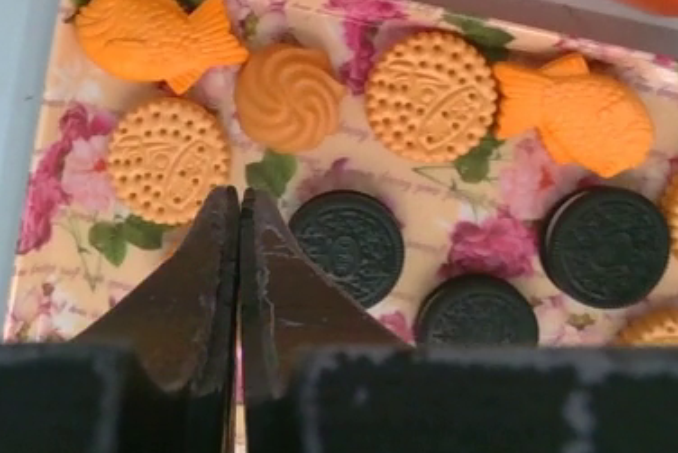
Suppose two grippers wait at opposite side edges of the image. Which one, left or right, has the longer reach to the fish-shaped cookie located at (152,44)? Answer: right
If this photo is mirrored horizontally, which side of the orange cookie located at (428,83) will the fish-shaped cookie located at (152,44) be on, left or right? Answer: right
